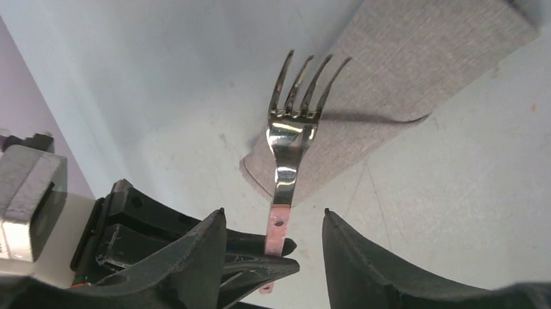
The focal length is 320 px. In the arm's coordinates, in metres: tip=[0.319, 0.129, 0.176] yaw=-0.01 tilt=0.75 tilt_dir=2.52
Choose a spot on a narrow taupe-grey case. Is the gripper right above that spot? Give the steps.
Narrow taupe-grey case: pixel (399, 67)
Where the gripper would land: (385, 132)
Offset right in the picture: about 0.002 m
Offset up in the picture: about 0.049 m
Picture right, in the arm's axes = (cos(yaw), sin(yaw)) = (cos(-0.01), sin(-0.01)) = (1.000, -0.010)
Picture up, in the arm's axes = (-sin(yaw), cos(yaw)) = (0.010, 1.000)
Move = offset right * picture right + offset up * picture up = 0.002 * (1.000, -0.010) + 0.049 * (0.010, 1.000) = (0.002, 0.049) m
Goal = tip + move = (0.319, 0.129) + (0.002, 0.049) = (0.321, 0.178) m
Distance to move = sqrt(0.002^2 + 0.049^2) = 0.049 m
Lined up (within 0.02 m)? 0.049 >= 0.02, so no
